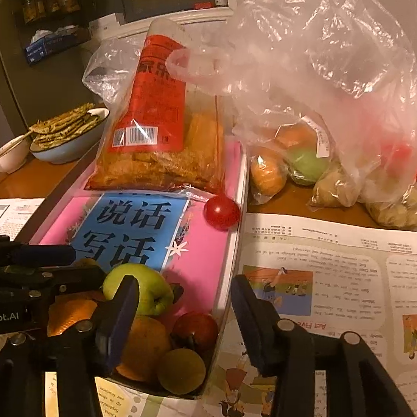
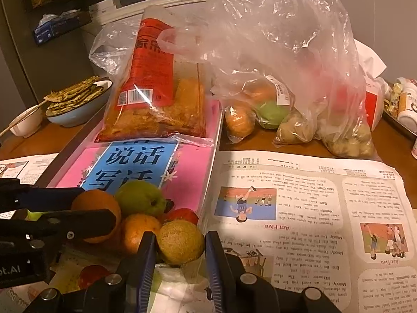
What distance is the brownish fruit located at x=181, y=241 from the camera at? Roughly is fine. Around 0.11 m.
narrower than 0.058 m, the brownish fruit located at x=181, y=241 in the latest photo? Yes.
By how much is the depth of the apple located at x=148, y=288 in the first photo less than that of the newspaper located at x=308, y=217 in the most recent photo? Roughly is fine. 0.04 m.
